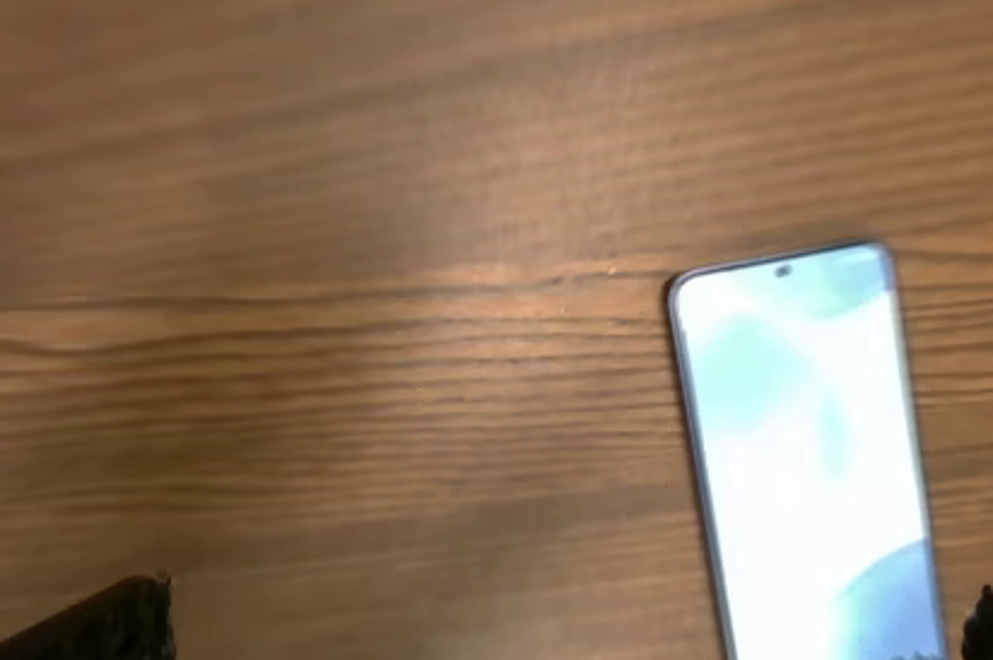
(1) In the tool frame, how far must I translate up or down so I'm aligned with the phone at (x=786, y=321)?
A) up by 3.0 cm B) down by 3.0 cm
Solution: B
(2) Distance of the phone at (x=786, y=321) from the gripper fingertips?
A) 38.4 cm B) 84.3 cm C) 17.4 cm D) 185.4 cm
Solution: C
